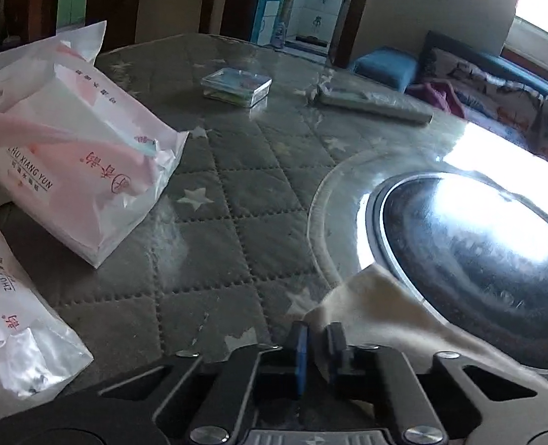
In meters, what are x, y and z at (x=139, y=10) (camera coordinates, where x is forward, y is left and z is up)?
(2.134, 0.973, 1.474)

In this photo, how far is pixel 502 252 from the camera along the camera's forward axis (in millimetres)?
269

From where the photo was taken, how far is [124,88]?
388 millimetres

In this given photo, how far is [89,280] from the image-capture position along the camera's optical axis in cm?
18.2

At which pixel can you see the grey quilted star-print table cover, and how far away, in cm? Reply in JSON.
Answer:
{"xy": [216, 250], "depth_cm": 21.6}

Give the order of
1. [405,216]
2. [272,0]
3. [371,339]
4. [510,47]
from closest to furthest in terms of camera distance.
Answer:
1. [371,339]
2. [405,216]
3. [510,47]
4. [272,0]

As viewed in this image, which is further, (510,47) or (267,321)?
(510,47)

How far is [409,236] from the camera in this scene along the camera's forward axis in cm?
26.1

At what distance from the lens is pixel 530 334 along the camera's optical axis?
0.661 ft

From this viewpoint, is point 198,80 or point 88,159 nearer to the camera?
point 88,159

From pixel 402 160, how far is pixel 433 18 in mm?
1757

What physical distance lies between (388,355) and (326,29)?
14.367 ft

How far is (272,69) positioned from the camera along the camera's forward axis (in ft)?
1.695

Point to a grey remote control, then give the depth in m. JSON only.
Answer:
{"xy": [374, 105], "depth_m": 0.441}

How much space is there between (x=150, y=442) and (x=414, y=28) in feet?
6.849

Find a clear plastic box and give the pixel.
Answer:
[236, 88]

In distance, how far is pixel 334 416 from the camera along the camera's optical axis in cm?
13.9

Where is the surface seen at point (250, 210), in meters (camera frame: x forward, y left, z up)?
(0.250, 0.016, 0.008)

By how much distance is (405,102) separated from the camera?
45.8 centimetres

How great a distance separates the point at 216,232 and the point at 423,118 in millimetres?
359
